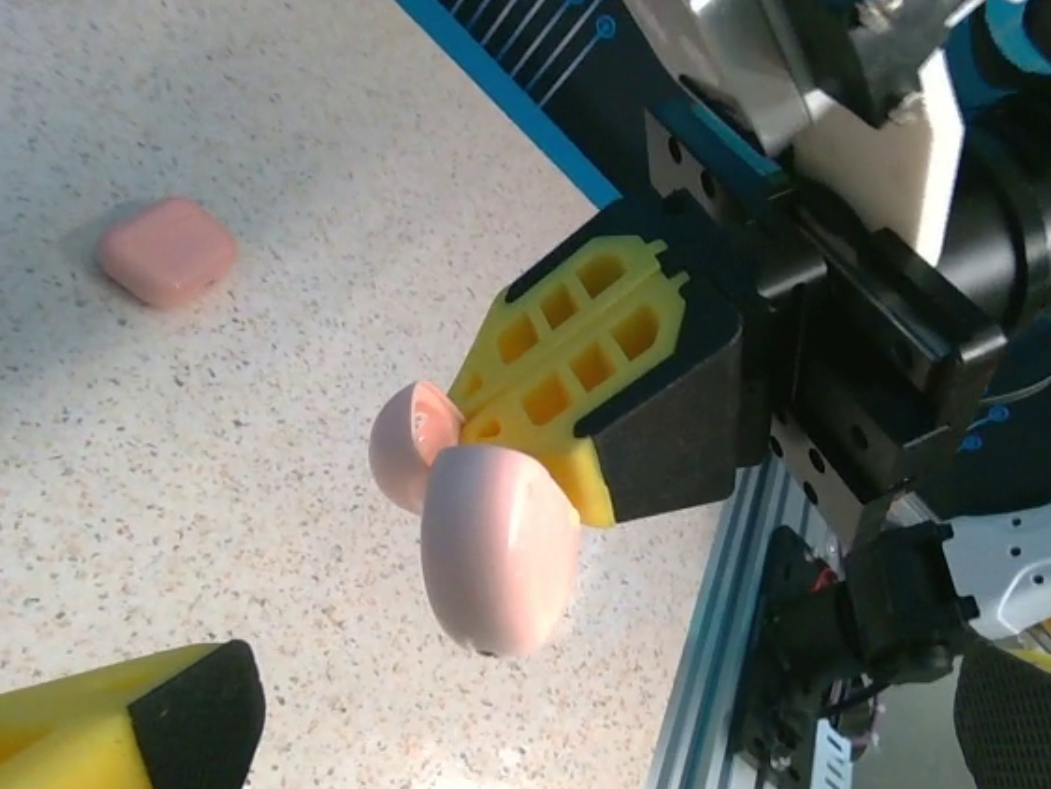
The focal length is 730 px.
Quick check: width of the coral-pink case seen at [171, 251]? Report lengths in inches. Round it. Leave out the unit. 2
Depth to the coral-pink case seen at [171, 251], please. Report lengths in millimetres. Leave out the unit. 341
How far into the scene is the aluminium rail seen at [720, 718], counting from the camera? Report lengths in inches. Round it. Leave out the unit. 18
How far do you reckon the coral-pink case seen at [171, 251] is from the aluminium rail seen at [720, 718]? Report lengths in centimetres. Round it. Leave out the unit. 41
